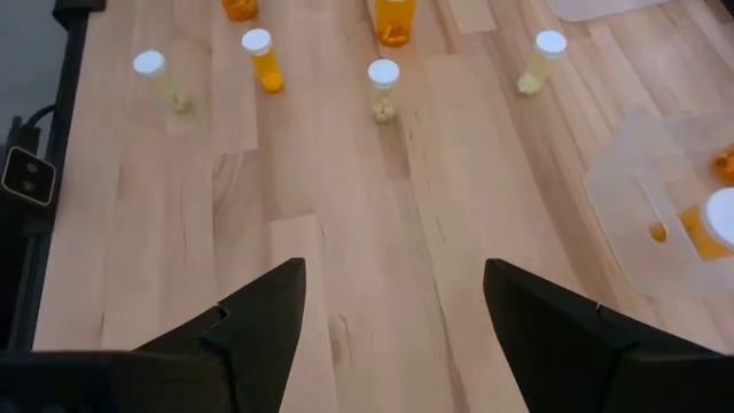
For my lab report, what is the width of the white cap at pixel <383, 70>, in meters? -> 0.026 meters
